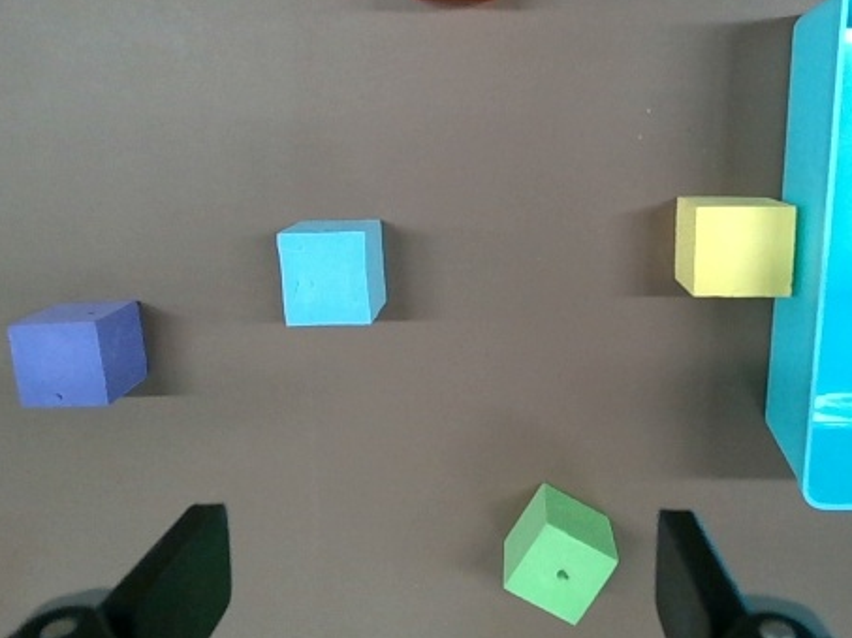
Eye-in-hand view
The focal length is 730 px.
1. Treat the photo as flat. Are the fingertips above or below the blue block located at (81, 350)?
below
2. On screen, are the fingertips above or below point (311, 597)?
above
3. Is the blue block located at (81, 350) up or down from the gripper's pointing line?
down
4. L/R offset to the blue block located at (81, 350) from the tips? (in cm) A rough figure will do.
left: 27 cm
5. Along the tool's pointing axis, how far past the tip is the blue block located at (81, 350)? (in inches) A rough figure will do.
13 in
